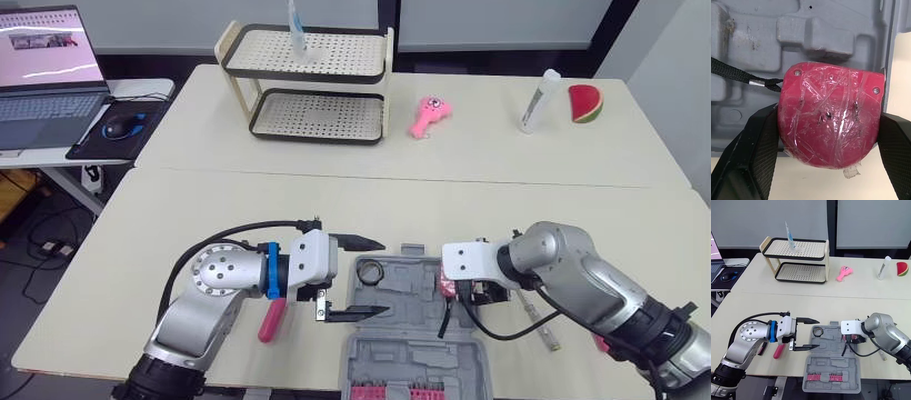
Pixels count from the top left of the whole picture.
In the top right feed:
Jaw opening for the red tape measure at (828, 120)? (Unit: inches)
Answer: 2.2
